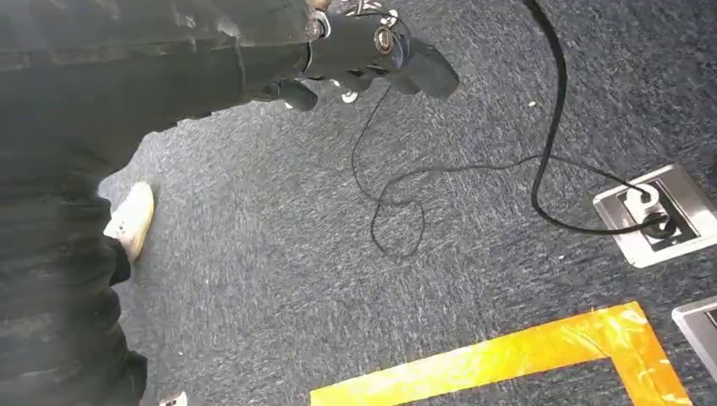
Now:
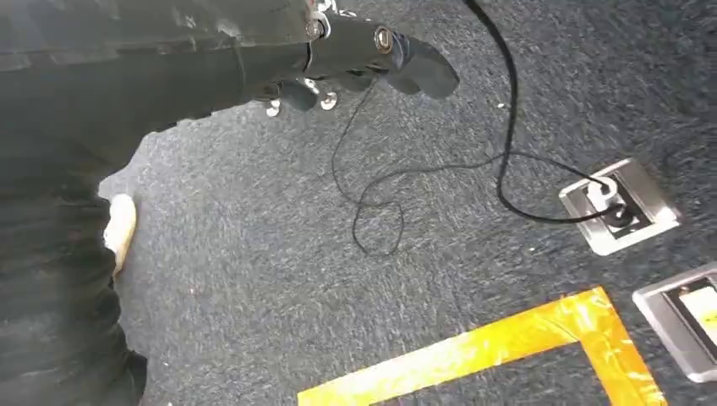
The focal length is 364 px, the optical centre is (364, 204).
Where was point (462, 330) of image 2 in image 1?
[483, 337]
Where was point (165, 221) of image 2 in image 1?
[182, 210]
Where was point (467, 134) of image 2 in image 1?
[494, 133]
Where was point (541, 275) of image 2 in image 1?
[570, 285]
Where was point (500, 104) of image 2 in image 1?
[531, 102]
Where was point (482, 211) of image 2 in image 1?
[508, 214]
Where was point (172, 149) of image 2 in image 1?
[191, 138]
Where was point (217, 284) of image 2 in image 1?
[232, 276]
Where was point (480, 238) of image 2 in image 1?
[505, 242]
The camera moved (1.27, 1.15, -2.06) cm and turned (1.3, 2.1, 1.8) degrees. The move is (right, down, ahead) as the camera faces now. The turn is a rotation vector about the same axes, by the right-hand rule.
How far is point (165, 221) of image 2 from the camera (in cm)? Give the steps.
Match in image 1: (182, 210)
Lens distortion: small
Without the rotation = (182, 210) rotated by (-1.3, -2.1, -1.8) degrees = (165, 225)
Parallax in y = 225 − 221 = 4 px, too small to triangulate
Depth ≈ 116.6 cm
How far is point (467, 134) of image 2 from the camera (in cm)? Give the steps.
Match in image 1: (494, 133)
Lens distortion: small
Without the rotation = (494, 133) rotated by (-1.3, -2.1, -1.8) degrees = (477, 139)
Parallax in x = 477 − 467 = 10 px
Pixels from centre = 477 − 364 = 113 px
Depth = (focal length × move right − pixels from centre × move ahead) ÷ parallax = (364 × 1.27 − 113 × (-2.06)) ÷ 10 = (462.28 − (-232.78)) ÷ 10 = 695.06 ÷ 10 = 69.5 cm
